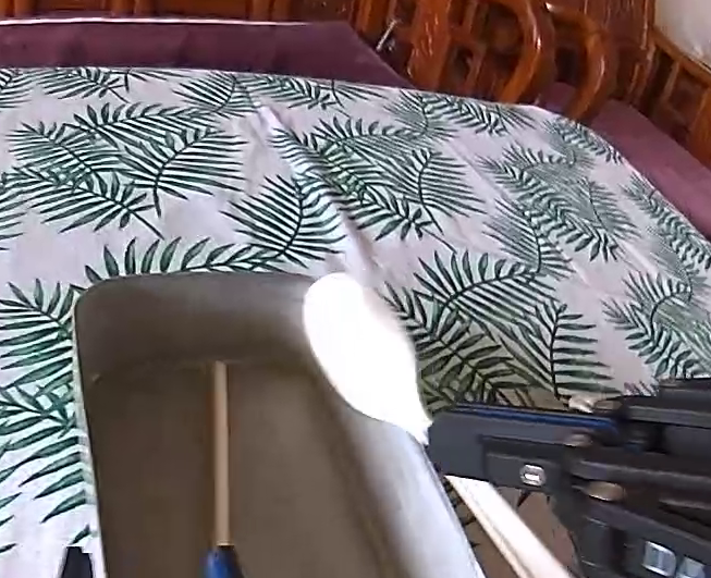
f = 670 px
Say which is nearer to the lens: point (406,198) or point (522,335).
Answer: Point (522,335).
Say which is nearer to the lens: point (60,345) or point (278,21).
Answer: Point (60,345).
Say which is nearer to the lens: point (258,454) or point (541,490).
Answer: Point (541,490).
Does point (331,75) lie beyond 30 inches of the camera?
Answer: Yes.
